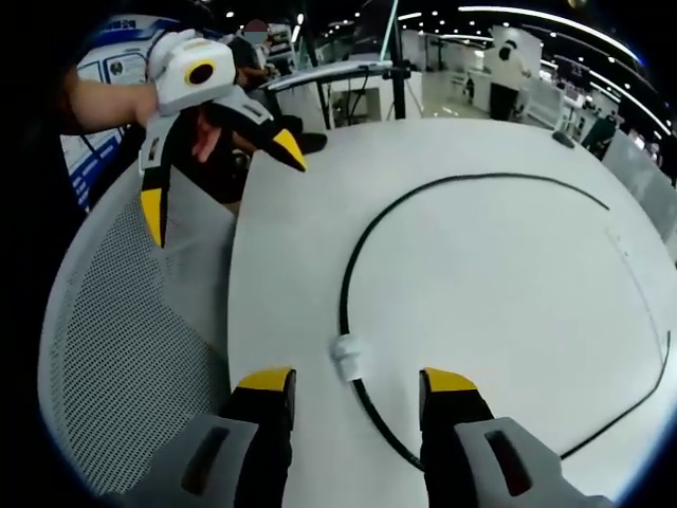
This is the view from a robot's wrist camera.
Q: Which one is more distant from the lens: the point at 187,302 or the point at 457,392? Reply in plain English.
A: The more distant is the point at 187,302.
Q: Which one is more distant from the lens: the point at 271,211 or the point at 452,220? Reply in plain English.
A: The more distant is the point at 271,211.
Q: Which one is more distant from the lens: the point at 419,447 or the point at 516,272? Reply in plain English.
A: The more distant is the point at 516,272.
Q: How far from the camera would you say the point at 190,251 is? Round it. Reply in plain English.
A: Approximately 0.21 m.
